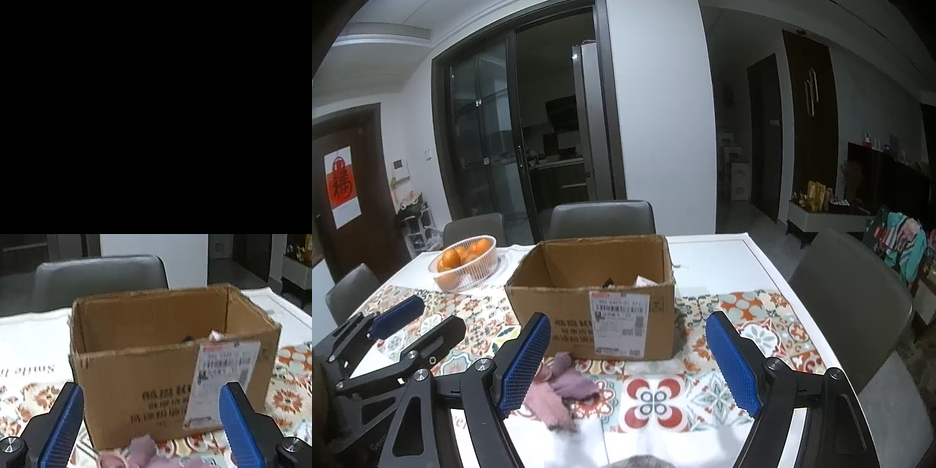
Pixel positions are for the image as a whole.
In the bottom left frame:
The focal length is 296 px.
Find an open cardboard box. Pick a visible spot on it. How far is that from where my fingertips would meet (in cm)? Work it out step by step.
Where the fingertips would meet: pixel (150, 390), depth ≈ 13.1 cm
Open cardboard box: pixel (174, 371), depth ≈ 30.3 cm
Forward = object depth - fingertip depth = 30.3 - 13.1 = 17.2 cm
Right of the fingertips ≈ 2.4 cm
Down from the fingertips ≈ 2.6 cm
Total distance = √(forward² + right² + down²) = √(17.2² + 2.4² + 2.6²) = 17.6 cm
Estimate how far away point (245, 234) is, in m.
3.376
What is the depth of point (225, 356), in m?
0.309
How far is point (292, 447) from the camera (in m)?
0.074
